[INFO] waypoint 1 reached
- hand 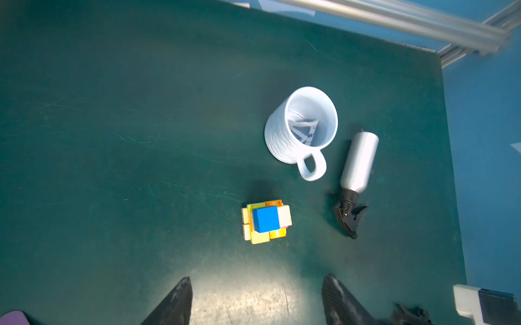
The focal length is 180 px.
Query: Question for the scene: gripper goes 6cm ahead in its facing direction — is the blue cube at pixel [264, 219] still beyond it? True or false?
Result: True.
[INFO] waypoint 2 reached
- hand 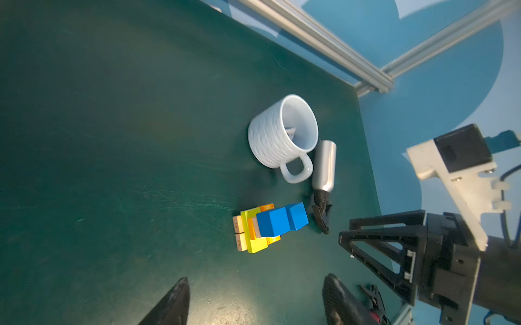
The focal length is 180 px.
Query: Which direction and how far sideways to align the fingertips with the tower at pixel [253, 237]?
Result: Left: 0.2cm.
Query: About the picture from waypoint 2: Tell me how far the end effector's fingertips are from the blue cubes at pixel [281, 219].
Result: 14.7cm.
